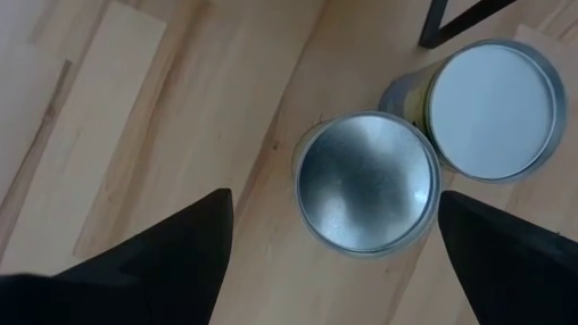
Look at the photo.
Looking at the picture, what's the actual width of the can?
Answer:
69 millimeters.
